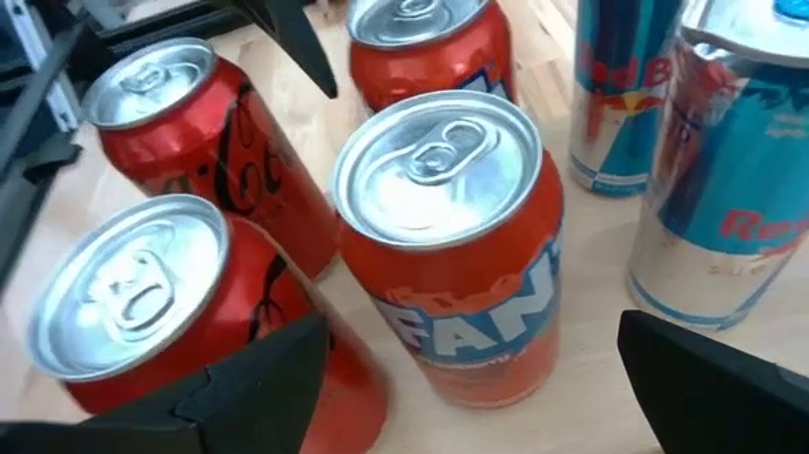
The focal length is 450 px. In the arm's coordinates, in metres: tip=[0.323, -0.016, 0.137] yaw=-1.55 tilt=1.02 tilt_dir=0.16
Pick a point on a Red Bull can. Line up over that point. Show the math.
Red Bull can: pixel (772, 109)
Where the gripper would land: (514, 438)
Gap right in the image ≈ 0.074 m
Gap up in the image ≈ 0.036 m
Image right, in the arm's axes = (cos(yaw), sin(yaw)) = (cos(-1.55), sin(-1.55)) = (0.021, -1.000)
Image up, in the arm's axes = (-sin(yaw), cos(yaw)) = (1.000, 0.021)
Move = gap right · image right + gap up · image up = 0.074 · (0.021, -1.000) + 0.036 · (1.000, 0.021) = (0.038, -0.073) m
Target = tip + move = (0.323, -0.016) + (0.038, -0.073) = (0.361, -0.089) m
Distance to move = √(0.038² + (-0.073)²) = 0.082 m
Lined up to begin with (within 0.02 m)? 0.082 ≥ 0.02, so no
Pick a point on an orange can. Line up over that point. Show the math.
Orange can: pixel (429, 43)
Where the gripper would land: (514, 438)
Gap right in the image ≈ -0.008 m
Gap up in the image ≈ 0.096 m
Image right, in the arm's axes = (cos(yaw), sin(yaw)) = (cos(-1.55), sin(-1.55)) = (0.021, -1.000)
Image up, in the arm's axes = (-sin(yaw), cos(yaw)) = (1.000, 0.021)
Move = gap right · image right + gap up · image up = -0.008 · (0.021, -1.000) + 0.096 · (1.000, 0.021) = (0.096, 0.010) m
Target = tip + move = (0.323, -0.016) + (0.096, 0.010) = (0.419, -0.006) m
Distance to move = √(0.096² + 0.010²) = 0.097 m
Lined up to begin with (within 0.02 m)? 0.097 ≥ 0.02, so no
